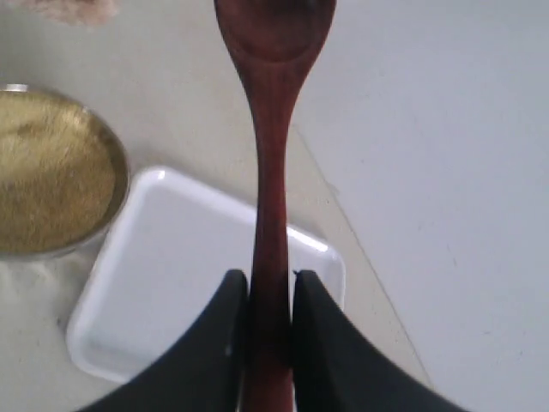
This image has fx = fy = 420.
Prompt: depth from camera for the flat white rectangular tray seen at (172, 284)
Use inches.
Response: Roughly 15.0 in.

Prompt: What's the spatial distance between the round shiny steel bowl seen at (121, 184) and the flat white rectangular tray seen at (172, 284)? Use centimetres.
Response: roughly 10.4 cm

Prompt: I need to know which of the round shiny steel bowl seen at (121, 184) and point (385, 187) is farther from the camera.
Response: My answer is point (385, 187).

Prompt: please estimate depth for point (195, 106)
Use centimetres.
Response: The depth is 48.6 cm.

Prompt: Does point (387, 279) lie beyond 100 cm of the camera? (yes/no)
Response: no

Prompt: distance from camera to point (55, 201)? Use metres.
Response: Looks like 0.327 m.

